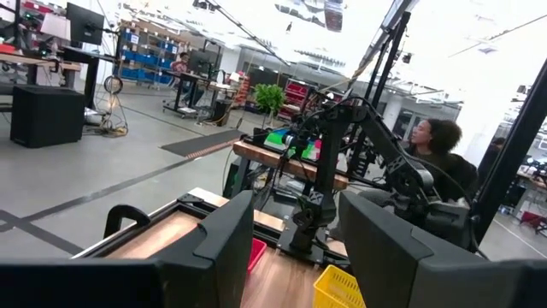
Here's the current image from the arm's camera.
Q: Which is more close to camera, the spot at pixel x=84, y=174 or the spot at pixel x=278, y=228?
A: The spot at pixel x=278, y=228.
Q: Work out how far the spot at pixel x=383, y=290 is from the spot at pixel x=84, y=174. Measure in m.
A: 3.24 meters.
Q: What's the depth to the spot at pixel x=244, y=51? Measure in m.
A: 5.50 meters.
Q: What depth would a depth sensor at the camera report for the spot at pixel x=373, y=127? Measure in m.
A: 0.66 meters.
Q: How far is the spot at pixel x=236, y=42 from me, looking through this camera? Measure in m.
A: 5.48 meters.
